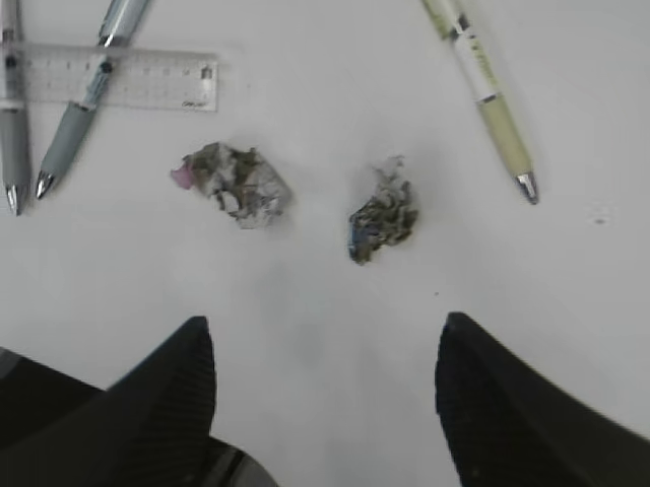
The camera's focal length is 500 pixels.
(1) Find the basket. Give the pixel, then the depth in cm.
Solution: not visible
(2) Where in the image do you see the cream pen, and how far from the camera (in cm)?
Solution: (482, 96), 23.3 cm
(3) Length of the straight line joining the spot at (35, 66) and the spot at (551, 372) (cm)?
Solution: 30.3
